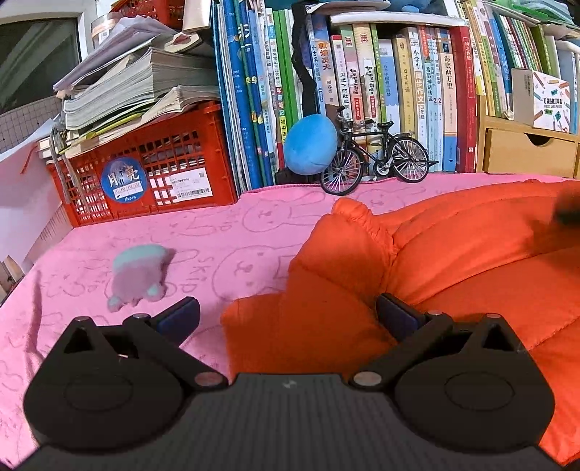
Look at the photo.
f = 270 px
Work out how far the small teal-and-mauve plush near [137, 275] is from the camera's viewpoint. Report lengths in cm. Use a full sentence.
From the viewpoint of this photo, the small teal-and-mauve plush near [137, 275] is 21.9 centimeters away.
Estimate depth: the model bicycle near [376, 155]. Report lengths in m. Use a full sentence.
The model bicycle near [376, 155] is at a depth of 0.352 meters.
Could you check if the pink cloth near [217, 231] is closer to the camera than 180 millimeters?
no
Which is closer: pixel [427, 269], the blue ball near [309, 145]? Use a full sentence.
Depth-wise, of pixel [427, 269] and the blue ball near [309, 145], the nearer is pixel [427, 269].
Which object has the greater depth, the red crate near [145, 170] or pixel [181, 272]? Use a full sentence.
Out of the red crate near [145, 170] and pixel [181, 272], the one further from the camera is the red crate near [145, 170].
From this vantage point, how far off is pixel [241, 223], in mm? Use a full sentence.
The distance from the camera to pixel [241, 223] is 303 millimeters.
